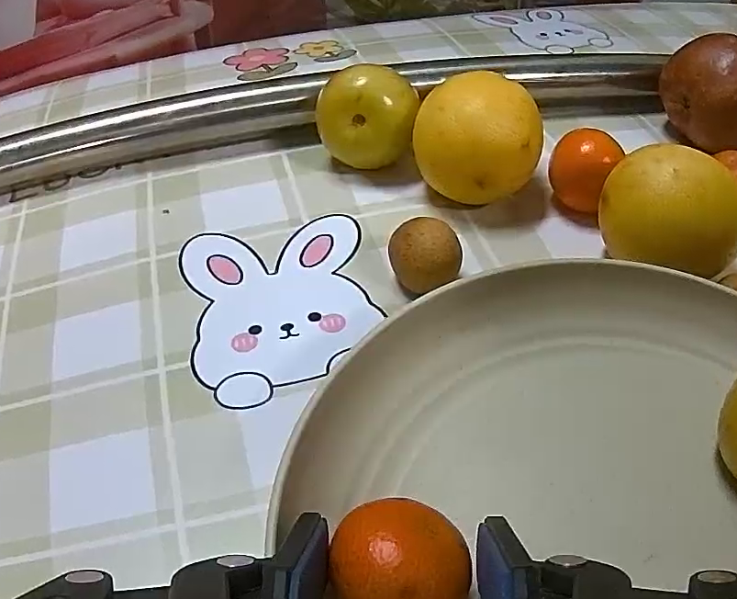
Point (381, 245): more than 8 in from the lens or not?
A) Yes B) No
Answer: A) Yes
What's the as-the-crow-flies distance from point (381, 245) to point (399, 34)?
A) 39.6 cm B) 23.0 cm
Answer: B) 23.0 cm
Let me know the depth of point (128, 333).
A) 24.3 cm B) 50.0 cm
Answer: A) 24.3 cm
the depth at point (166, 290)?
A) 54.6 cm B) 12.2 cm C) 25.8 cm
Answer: C) 25.8 cm
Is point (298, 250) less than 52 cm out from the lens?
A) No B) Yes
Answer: B) Yes
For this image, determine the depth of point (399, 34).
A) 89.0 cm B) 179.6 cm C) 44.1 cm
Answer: C) 44.1 cm
